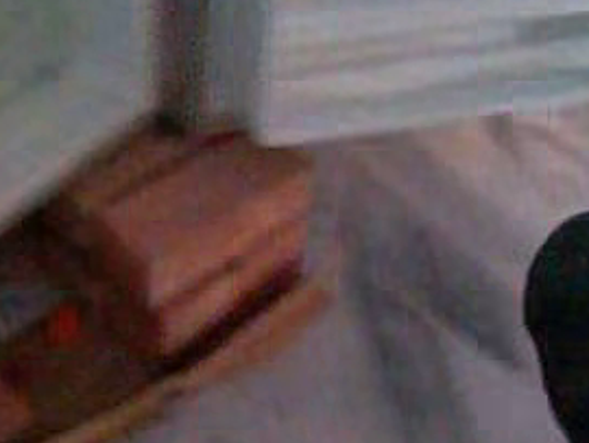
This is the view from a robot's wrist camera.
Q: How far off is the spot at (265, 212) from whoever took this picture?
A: about 839 millimetres
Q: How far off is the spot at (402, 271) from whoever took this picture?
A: about 1014 millimetres
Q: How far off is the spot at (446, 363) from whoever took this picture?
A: about 946 millimetres
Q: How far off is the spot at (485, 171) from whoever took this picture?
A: about 1132 millimetres
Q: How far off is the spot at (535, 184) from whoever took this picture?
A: about 1129 millimetres
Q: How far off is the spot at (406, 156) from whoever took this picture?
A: about 1132 millimetres
